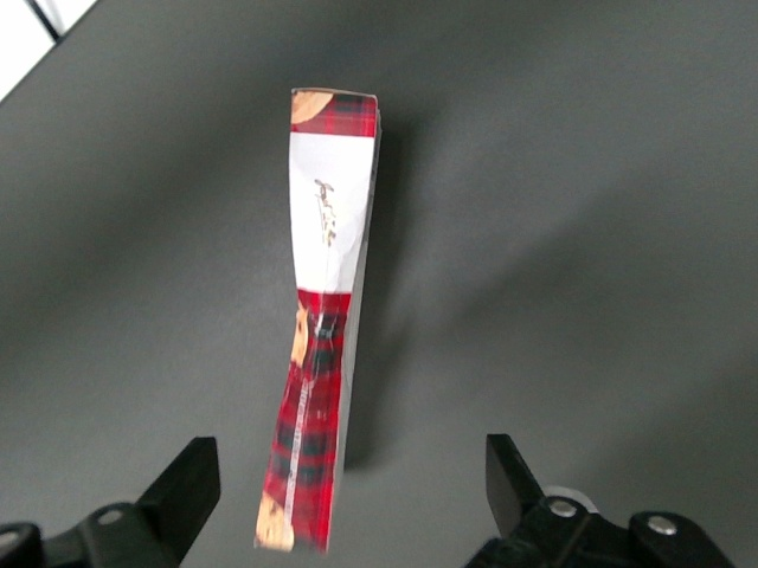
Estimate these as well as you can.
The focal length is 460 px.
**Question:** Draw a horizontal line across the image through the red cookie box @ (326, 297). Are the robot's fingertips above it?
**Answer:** no

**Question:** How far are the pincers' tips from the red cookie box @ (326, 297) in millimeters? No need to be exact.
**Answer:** 70

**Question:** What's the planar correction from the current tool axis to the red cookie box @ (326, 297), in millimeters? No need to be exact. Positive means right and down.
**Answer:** (-13, -40)

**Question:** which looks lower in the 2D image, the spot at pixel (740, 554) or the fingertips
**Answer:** the spot at pixel (740, 554)

